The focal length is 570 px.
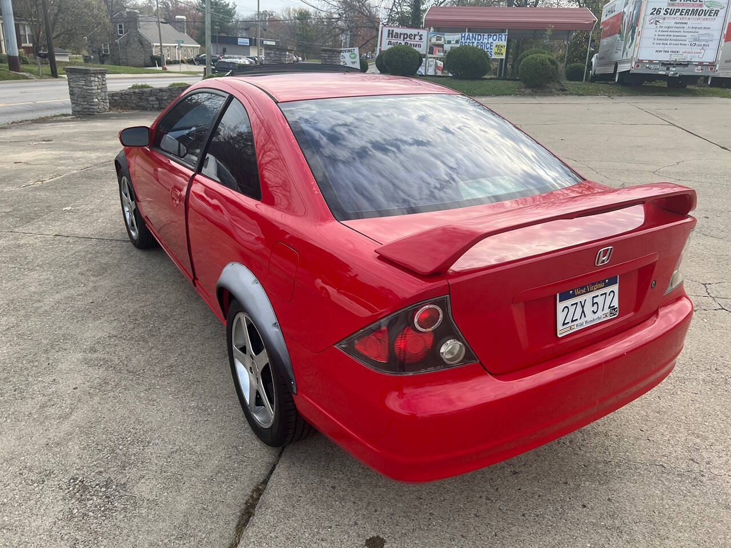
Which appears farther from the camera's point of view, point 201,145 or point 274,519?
point 201,145

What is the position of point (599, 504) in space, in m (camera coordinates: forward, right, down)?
(2.22, 0.91, 0.90)

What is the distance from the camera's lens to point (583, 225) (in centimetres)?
199

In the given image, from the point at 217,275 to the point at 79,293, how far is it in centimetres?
187

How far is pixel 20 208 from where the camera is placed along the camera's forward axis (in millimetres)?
6250

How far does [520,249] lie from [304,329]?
792 mm

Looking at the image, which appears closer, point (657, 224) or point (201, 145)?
point (657, 224)

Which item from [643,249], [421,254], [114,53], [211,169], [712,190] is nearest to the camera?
[421,254]

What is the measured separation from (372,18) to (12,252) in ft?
128

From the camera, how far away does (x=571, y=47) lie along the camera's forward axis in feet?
90.3

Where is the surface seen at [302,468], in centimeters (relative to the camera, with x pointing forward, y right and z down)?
(242, -27, 83)

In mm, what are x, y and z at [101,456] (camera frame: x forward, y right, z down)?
(2482, -1150, 797)

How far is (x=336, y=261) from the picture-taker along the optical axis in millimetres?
1918

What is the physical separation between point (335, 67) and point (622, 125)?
1110 cm

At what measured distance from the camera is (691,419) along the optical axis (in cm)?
272

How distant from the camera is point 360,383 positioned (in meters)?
1.80

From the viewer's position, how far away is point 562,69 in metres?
25.0

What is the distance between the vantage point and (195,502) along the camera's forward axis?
7.32 feet

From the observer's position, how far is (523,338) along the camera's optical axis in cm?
187

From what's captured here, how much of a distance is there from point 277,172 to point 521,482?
163 centimetres

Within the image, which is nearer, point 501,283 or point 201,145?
point 501,283

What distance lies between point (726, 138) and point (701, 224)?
23.3 ft

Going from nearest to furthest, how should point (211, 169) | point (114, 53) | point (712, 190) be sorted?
point (211, 169) < point (712, 190) < point (114, 53)
